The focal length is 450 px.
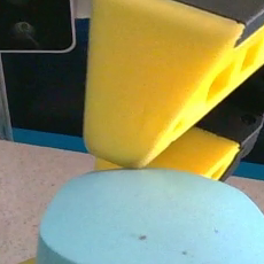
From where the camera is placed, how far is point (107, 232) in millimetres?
68

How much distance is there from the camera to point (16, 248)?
549 millimetres

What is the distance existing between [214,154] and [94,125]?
7.6 centimetres

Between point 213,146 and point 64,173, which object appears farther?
point 64,173

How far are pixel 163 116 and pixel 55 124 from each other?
79.5 centimetres

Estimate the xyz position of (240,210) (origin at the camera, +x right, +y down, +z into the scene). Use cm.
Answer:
(1.9, 1.4, 7.9)

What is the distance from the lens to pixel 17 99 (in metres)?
0.885

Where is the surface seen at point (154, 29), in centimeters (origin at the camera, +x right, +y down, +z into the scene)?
(0.5, -2.1, 9.2)

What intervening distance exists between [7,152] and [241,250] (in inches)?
30.12

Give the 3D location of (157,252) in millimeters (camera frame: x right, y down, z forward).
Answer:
(4, 17, 63)

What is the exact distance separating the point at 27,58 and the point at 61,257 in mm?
814

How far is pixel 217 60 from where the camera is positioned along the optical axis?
90mm

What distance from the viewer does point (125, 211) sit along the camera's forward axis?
0.074 m

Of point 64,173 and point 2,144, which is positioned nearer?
point 64,173

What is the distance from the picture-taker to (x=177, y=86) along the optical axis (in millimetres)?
92

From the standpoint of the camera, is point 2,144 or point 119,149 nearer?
point 119,149

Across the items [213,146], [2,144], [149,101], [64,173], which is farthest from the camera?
[2,144]

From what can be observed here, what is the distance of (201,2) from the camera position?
92 mm

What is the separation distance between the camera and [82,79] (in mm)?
810

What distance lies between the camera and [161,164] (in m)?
0.158

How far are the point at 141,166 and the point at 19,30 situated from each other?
0.365 feet

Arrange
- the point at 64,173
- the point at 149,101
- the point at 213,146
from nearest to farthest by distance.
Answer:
the point at 149,101
the point at 213,146
the point at 64,173

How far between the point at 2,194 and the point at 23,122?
0.263m
